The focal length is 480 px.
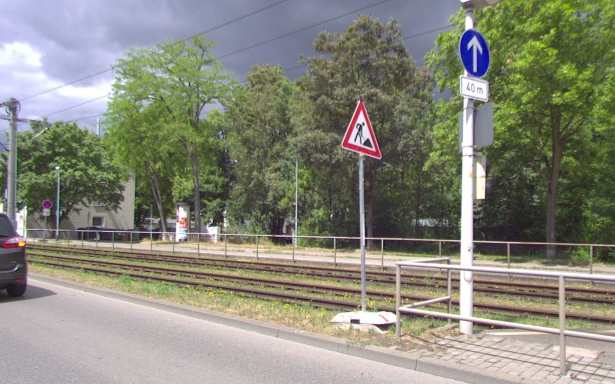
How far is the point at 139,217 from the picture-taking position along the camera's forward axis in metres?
72.3

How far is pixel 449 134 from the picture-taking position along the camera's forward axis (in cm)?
1844

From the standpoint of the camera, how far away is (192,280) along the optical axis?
13.1 metres

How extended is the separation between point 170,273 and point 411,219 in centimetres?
2410

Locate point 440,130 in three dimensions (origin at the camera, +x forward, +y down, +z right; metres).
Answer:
(29.69, -3.77, 8.39)

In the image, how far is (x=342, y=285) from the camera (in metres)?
11.9

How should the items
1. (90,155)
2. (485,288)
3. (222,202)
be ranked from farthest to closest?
(90,155)
(222,202)
(485,288)

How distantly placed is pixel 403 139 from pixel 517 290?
13449 millimetres

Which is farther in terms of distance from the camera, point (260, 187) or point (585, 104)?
point (260, 187)

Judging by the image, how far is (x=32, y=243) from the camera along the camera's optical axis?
29.5 feet

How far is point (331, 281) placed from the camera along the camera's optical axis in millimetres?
12480

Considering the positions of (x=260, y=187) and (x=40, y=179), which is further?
(x=40, y=179)

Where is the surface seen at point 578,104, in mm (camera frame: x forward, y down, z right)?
(17032, -3168, 10048)

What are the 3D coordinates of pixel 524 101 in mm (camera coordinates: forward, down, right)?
(17342, -3290, 8117)

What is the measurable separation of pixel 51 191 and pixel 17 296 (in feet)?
144

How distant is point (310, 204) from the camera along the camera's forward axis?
31.6m

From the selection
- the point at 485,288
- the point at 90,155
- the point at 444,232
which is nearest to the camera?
the point at 485,288

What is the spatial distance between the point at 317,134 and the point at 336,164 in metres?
2.86

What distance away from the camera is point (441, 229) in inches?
1220

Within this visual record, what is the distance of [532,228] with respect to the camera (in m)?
27.8

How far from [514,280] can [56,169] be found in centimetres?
5024

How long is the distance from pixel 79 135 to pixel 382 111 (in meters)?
40.4

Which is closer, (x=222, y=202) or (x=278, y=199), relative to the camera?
(x=278, y=199)
